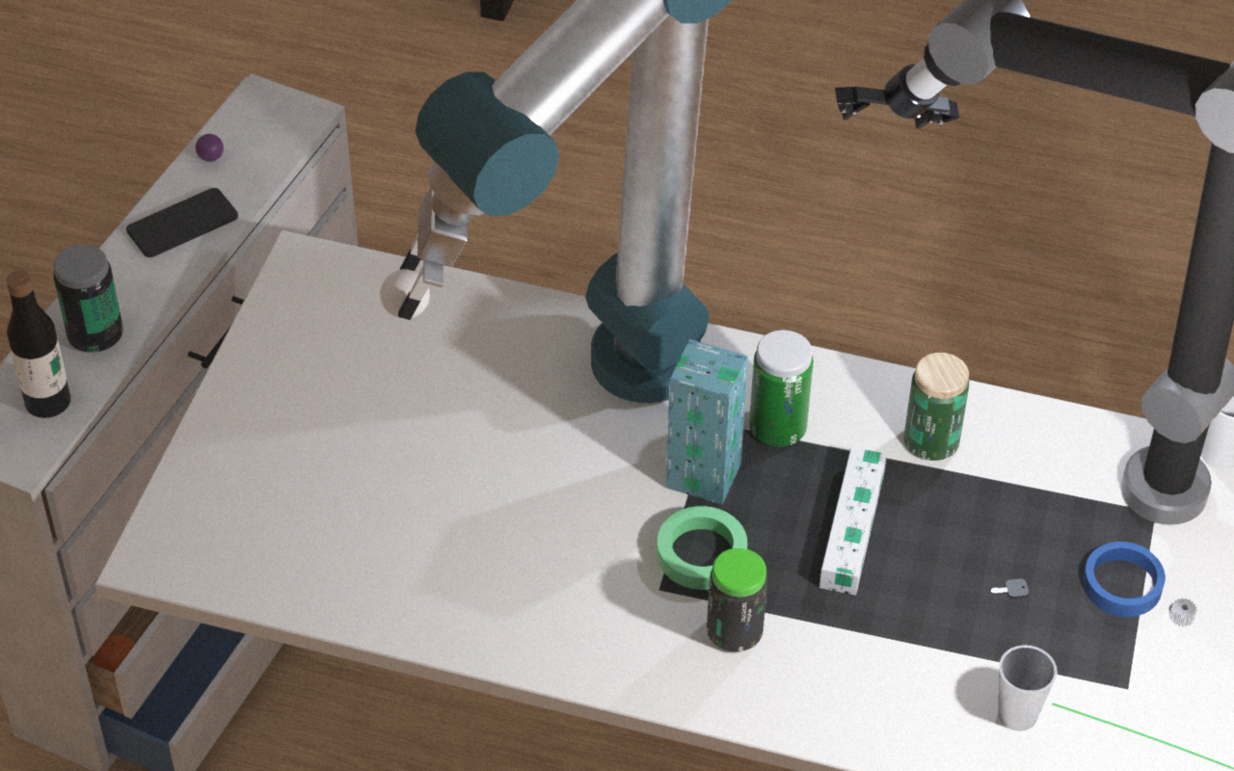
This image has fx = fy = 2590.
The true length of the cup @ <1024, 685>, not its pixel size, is 0.10m.
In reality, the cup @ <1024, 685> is 0.06m wide.
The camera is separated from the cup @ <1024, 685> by 3.00m.
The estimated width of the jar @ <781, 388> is 0.07m.
